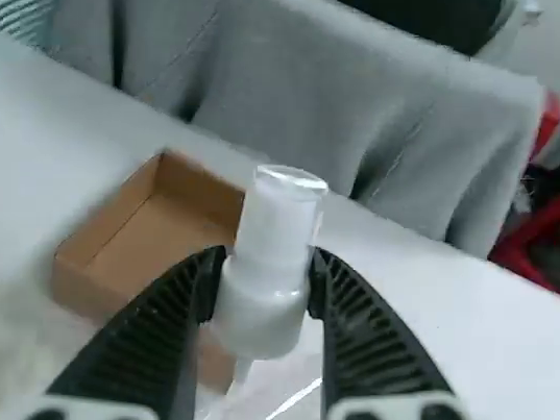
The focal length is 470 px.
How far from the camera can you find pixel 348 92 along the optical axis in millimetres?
459

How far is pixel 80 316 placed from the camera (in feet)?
1.24

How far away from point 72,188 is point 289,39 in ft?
0.85

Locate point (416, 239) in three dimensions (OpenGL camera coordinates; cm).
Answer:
(16.6, -3.6, -57.3)

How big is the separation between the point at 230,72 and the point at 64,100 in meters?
0.22

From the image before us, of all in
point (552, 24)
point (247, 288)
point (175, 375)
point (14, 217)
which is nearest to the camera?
point (175, 375)

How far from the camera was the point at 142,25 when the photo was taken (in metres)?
0.51

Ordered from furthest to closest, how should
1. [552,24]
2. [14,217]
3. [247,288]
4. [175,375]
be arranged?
[552,24], [14,217], [247,288], [175,375]

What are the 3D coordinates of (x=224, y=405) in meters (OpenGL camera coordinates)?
(-0.042, -0.150, -0.361)

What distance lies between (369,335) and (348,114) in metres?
0.39

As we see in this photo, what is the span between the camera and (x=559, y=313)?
0.58 metres

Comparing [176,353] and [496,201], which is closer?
[176,353]

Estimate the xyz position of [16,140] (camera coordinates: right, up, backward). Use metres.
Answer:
(-0.277, 0.073, -0.496)

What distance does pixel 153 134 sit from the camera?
0.56 metres

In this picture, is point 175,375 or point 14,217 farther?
point 14,217

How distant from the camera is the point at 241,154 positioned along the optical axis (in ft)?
1.88

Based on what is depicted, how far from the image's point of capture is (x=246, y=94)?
0.49 m

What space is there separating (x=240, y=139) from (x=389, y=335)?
447 millimetres

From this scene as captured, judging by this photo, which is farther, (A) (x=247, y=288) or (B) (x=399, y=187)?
(B) (x=399, y=187)

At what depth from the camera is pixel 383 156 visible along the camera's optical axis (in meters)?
0.50

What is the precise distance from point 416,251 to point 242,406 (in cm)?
31.1

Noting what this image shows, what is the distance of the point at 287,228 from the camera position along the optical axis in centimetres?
12.9
